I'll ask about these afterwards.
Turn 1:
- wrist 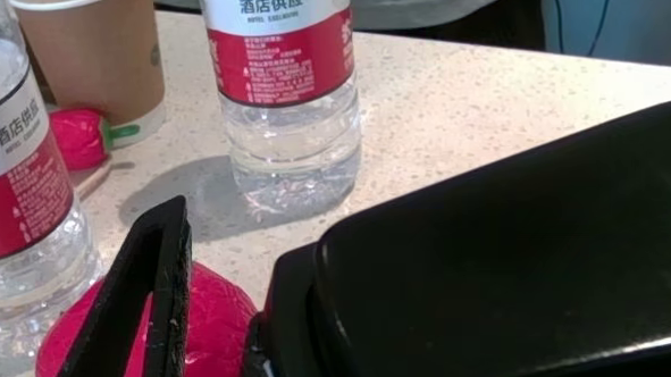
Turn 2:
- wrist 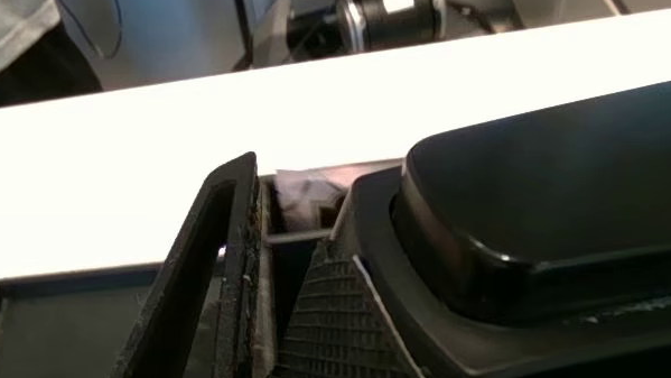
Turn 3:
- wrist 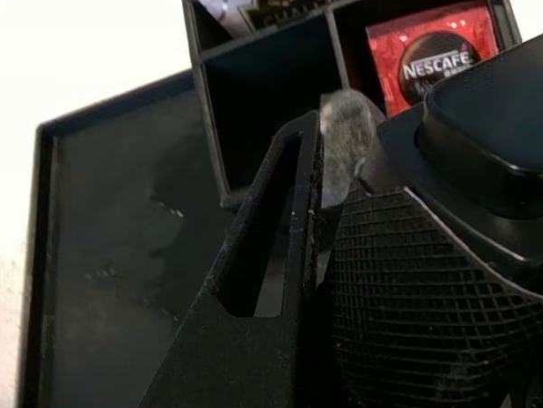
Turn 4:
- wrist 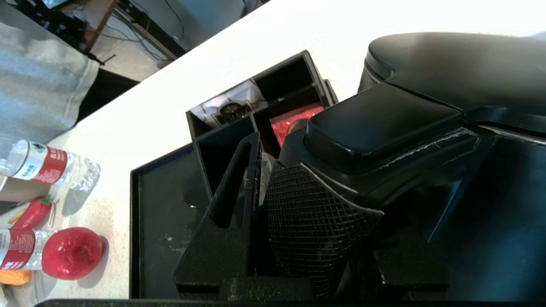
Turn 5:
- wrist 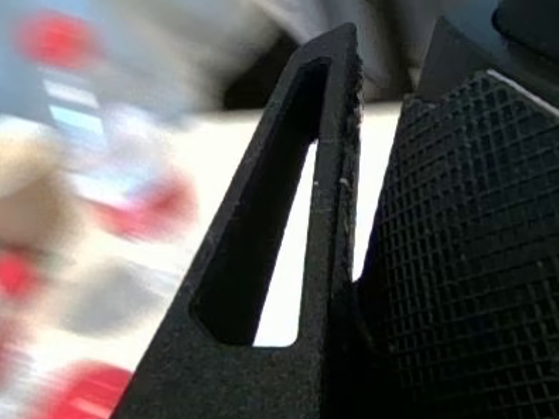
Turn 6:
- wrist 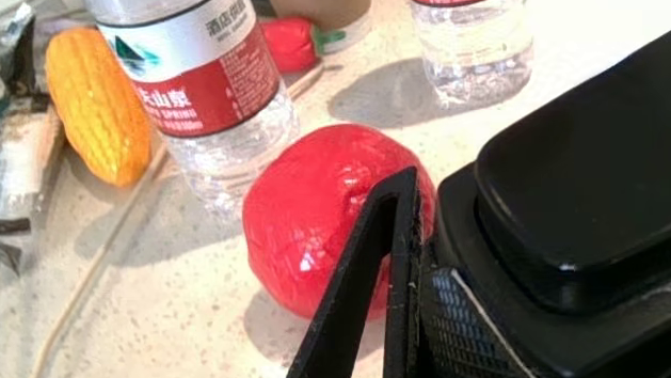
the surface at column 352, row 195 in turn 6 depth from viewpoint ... 10 inches
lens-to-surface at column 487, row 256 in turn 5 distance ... 3 inches
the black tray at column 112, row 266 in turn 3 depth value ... 17 inches
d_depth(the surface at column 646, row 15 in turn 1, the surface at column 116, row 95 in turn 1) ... 47 inches
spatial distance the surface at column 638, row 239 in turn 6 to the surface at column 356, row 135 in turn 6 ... 8 inches
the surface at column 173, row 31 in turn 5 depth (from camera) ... 32 inches
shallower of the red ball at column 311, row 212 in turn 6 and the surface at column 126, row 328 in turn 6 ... the red ball at column 311, row 212 in turn 6
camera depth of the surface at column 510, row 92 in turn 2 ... 23 inches
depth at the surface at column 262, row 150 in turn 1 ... 14 inches
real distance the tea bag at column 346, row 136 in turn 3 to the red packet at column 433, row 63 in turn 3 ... 3 inches
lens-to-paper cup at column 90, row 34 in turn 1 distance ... 15 inches
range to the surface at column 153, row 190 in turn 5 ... 24 inches
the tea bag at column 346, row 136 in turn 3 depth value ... 11 inches
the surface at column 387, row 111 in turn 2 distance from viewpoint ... 22 inches
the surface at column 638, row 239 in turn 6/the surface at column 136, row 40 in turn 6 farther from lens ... the surface at column 136, row 40 in turn 6
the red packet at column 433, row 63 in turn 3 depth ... 12 inches
